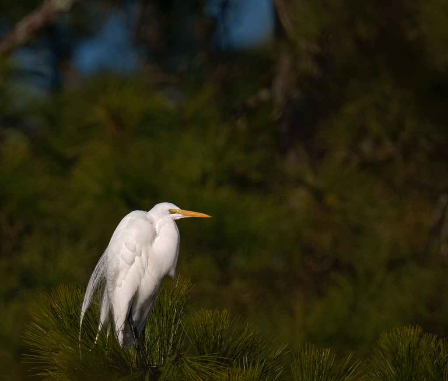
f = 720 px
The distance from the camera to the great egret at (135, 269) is 212.9 centimetres.
